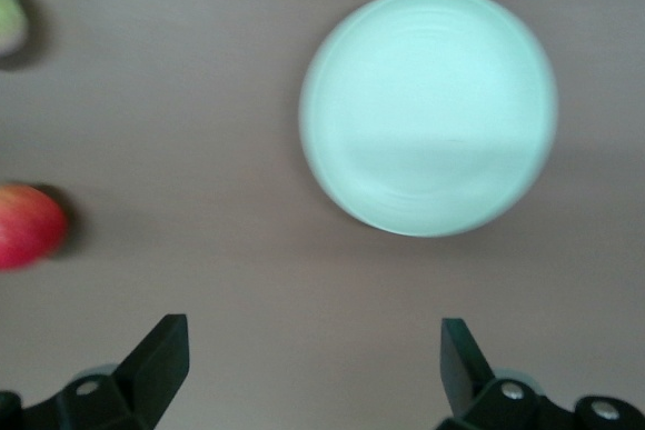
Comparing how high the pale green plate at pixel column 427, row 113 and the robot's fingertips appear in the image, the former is higher.
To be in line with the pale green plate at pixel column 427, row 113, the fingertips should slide 9.0 cm right.
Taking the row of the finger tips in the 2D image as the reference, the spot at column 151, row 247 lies above it.
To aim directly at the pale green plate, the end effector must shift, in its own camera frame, up.
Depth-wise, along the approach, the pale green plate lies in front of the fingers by 25.6 cm.
